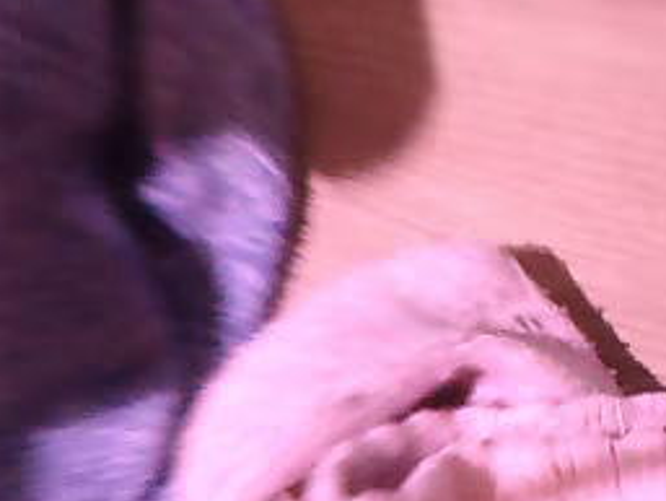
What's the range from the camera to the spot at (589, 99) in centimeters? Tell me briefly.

The depth is 23.8 centimetres.

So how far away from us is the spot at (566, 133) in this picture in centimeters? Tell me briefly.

The depth is 23.7 centimetres.

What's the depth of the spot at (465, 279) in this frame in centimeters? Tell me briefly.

Around 20.4 centimetres.

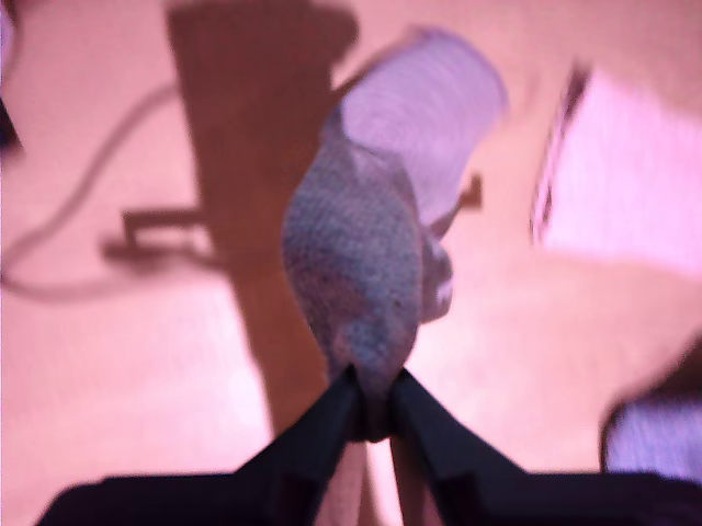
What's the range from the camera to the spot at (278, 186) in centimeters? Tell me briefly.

The depth is 27.4 centimetres.

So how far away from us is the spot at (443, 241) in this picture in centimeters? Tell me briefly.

The depth is 28.5 centimetres.

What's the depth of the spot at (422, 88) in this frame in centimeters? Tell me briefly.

Around 25.7 centimetres.

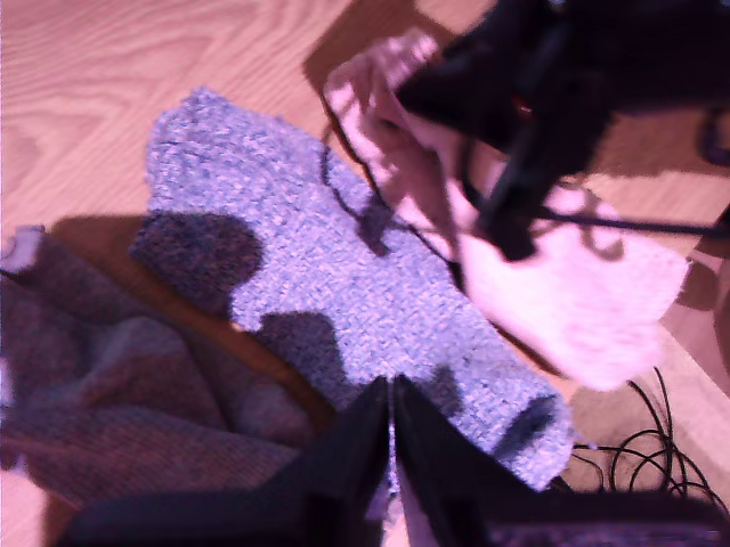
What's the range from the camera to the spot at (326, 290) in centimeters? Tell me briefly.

The depth is 24.1 centimetres.

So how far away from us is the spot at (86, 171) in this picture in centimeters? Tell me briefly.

The depth is 24.4 centimetres.

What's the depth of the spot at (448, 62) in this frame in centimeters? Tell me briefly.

Around 19.2 centimetres.

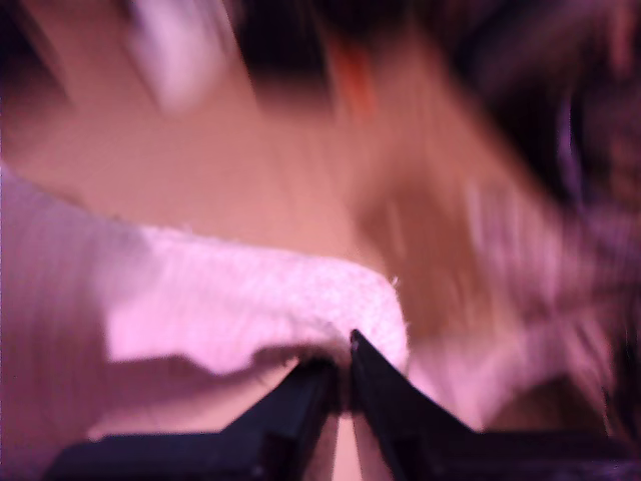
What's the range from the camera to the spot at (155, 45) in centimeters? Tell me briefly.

The depth is 35.5 centimetres.

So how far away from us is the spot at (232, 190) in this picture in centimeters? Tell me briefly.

The depth is 38.1 centimetres.

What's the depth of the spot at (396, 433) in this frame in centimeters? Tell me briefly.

Around 7.7 centimetres.

